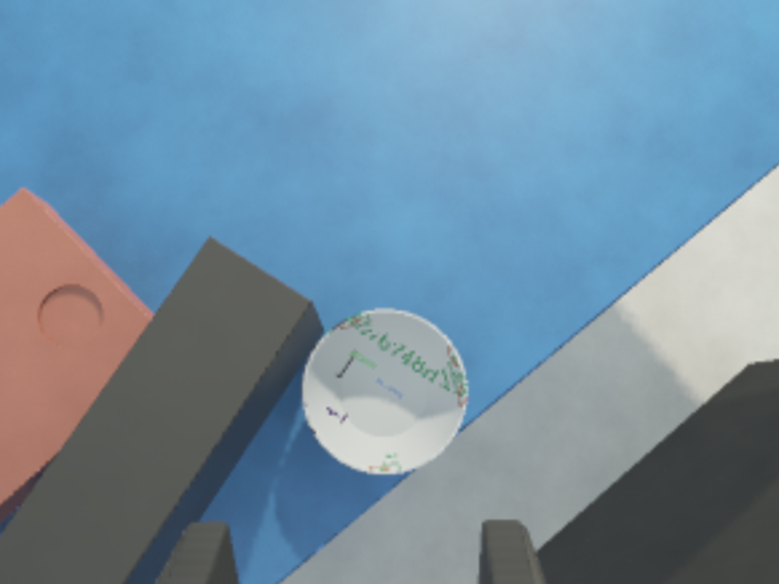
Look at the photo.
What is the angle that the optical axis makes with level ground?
79°.

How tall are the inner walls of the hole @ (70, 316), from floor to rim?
4 mm.

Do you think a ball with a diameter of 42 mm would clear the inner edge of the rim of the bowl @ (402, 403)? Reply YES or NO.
YES.

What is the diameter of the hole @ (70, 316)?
36 mm.

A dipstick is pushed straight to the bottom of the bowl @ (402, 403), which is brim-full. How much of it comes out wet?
32 mm.

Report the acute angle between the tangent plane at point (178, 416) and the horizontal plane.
0°.

